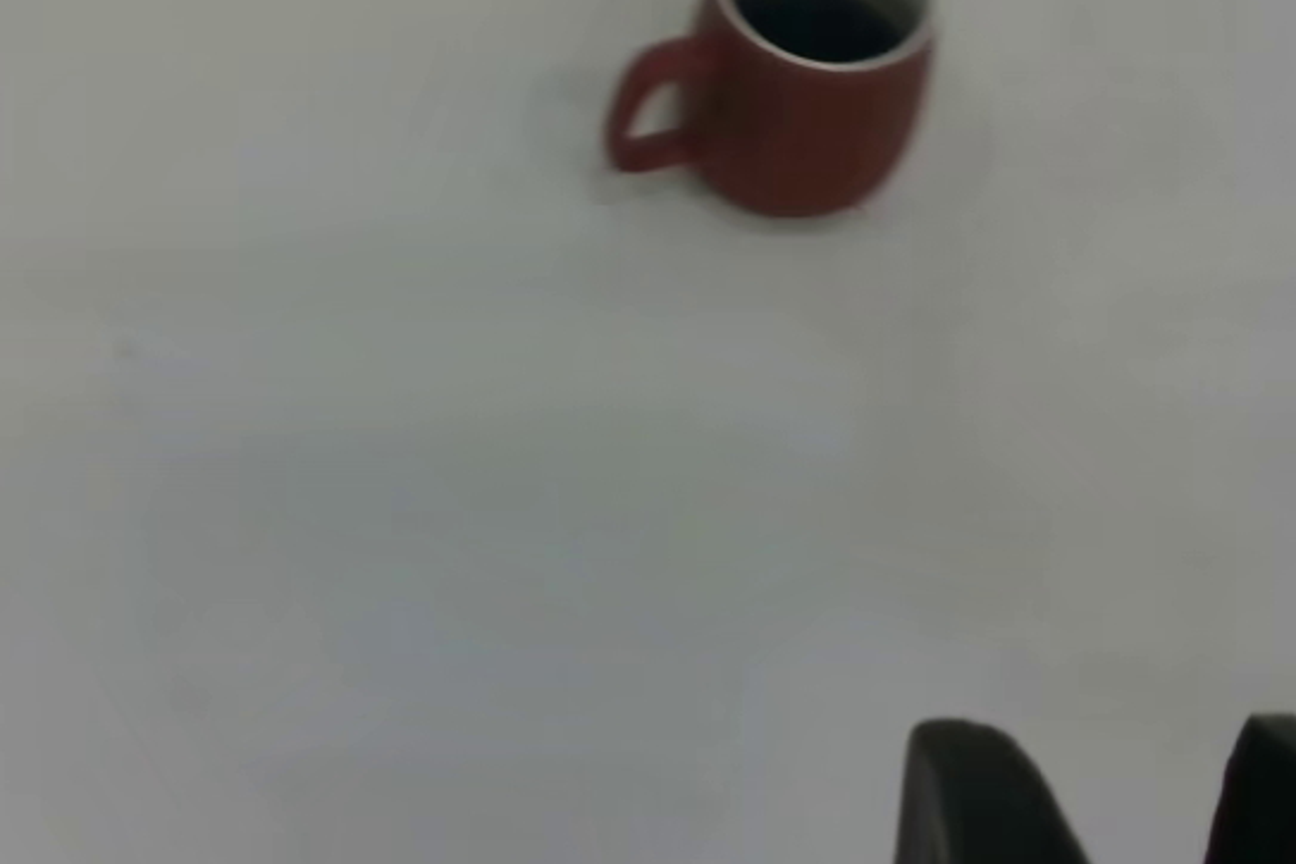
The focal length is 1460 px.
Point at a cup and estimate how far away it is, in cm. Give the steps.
Position in the image: (805, 65)
Opposite edges: (692, 24), (924, 99)
Size in pixels = √((924 - 692)² + (99 - 24)²) = 244 px
True size ≈ 8.7 cm
Distance = focal length × true size / size in pixels = 1460 × 8.7 / 244 = 52.1 cm
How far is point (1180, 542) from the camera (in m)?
0.518
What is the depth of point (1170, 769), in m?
0.485
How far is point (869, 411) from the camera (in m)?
0.540
